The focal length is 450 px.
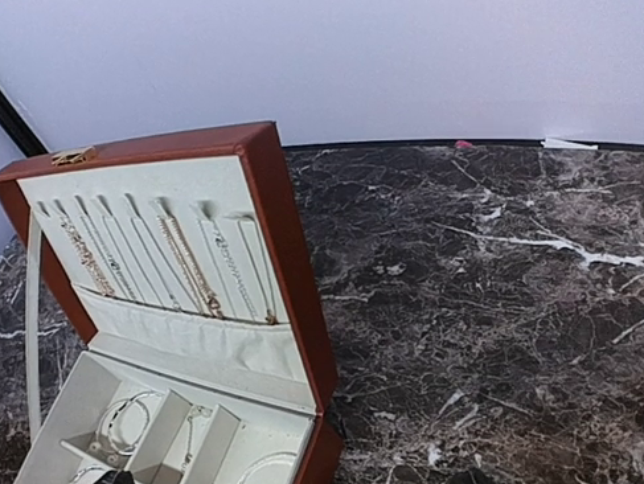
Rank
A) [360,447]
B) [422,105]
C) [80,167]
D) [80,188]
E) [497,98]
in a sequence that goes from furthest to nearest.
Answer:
[422,105], [497,98], [360,447], [80,188], [80,167]

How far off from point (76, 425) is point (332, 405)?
8.92 inches

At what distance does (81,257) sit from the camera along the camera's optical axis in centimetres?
30.1

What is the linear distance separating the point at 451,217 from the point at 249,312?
0.231 m

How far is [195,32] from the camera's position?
0.482m

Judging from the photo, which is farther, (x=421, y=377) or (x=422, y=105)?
(x=422, y=105)

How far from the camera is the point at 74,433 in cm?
33.0

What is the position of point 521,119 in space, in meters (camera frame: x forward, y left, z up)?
(0.458, -0.221, 0.136)

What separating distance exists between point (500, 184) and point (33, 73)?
0.687 m

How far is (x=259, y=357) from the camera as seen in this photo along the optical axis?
277 mm

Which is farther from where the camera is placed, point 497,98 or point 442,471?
point 497,98

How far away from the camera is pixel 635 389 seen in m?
0.259

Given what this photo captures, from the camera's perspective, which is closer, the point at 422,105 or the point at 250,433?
the point at 250,433

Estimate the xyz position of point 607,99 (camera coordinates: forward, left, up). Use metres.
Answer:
(0.400, -0.303, 0.152)

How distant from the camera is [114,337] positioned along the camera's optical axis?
1.146 ft

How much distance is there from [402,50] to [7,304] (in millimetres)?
610

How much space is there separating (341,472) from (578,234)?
27.8 cm

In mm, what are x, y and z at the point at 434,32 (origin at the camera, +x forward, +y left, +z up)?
(414, -114, 210)

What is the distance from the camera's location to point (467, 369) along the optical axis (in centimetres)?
31.2

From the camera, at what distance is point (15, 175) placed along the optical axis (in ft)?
0.829

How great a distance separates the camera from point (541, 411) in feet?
0.898

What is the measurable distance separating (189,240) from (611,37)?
0.421 m

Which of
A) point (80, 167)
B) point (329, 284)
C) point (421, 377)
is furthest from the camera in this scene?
point (329, 284)
